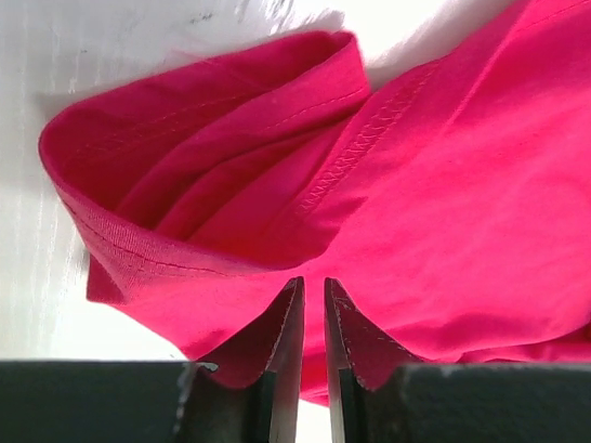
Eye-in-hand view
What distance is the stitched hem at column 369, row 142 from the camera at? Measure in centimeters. 12.6 cm
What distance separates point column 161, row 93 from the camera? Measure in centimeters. 12.1 cm
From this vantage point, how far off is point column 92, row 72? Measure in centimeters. 11.6 cm
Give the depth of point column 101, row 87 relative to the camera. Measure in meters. 0.119 m
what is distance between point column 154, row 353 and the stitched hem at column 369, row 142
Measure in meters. 0.167 m
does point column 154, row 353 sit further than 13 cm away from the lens Yes
